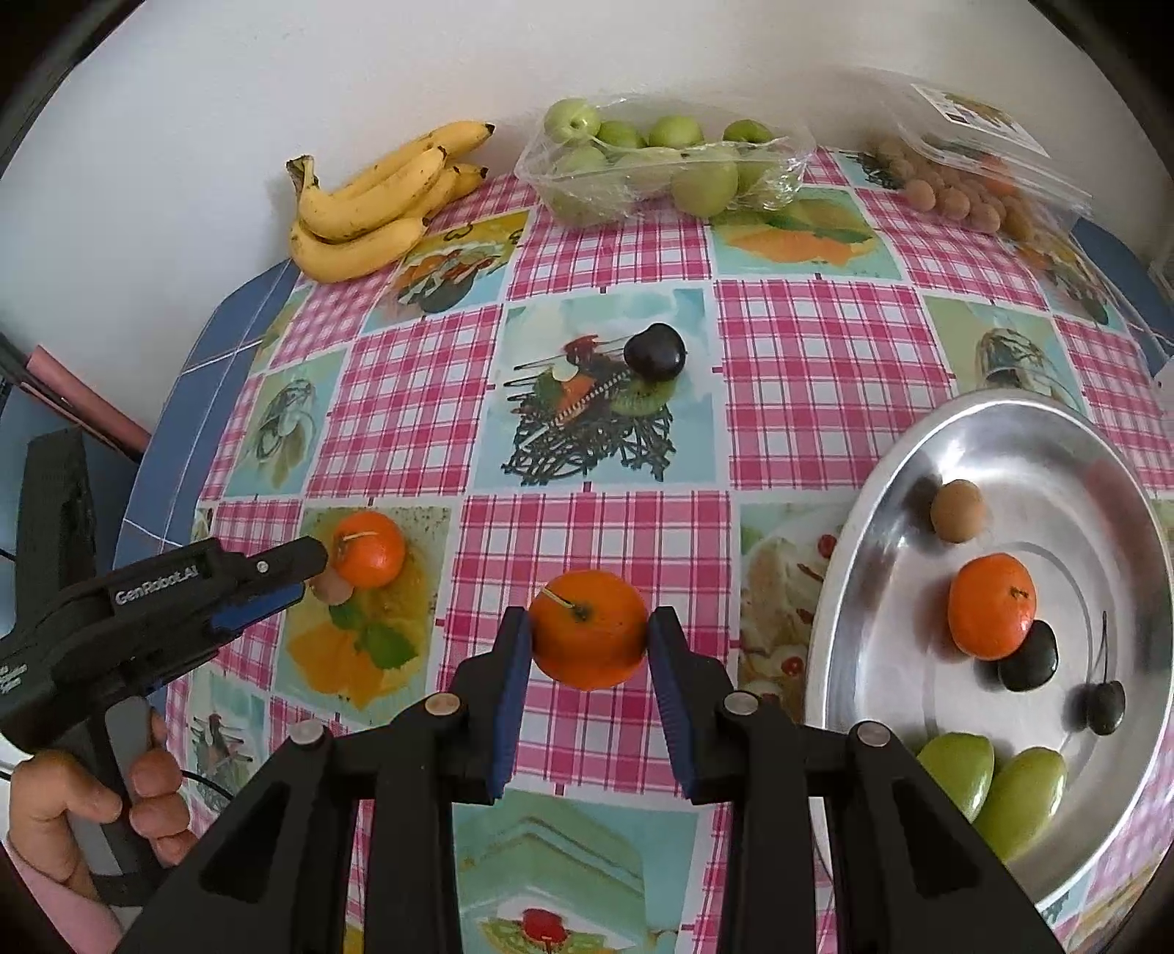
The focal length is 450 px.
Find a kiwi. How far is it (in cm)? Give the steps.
Pixel: (642, 398)
Edges: (613, 397), (670, 397)
Apparent span = 670 - 613 = 57 px
Real span ≈ 2.8 cm
Depth = focal length · real span / apparent span = 450 · 2.8 / 57 = 22.1 cm
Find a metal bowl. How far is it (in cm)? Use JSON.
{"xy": [890, 647], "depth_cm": 14.0}
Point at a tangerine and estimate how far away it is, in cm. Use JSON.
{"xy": [588, 617], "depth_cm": 11.9}
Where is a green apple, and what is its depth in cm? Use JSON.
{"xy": [670, 130], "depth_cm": 24.2}
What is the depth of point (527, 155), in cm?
23.3
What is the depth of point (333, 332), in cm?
30.6
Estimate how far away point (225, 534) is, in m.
0.27
